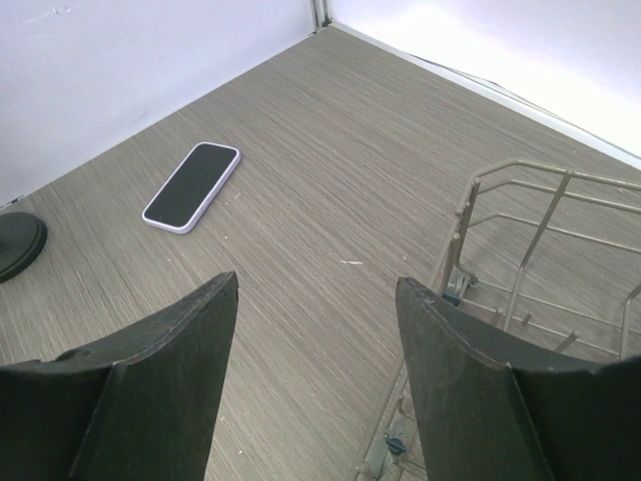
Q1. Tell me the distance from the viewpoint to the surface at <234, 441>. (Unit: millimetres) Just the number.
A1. 346

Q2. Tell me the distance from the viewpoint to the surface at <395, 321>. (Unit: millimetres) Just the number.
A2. 390

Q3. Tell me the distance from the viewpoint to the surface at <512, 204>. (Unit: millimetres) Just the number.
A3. 451

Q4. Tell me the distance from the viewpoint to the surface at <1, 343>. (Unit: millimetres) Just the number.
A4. 438

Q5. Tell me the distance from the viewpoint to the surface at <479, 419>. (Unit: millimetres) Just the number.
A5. 72

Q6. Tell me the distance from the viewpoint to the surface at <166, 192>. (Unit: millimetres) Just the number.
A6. 524

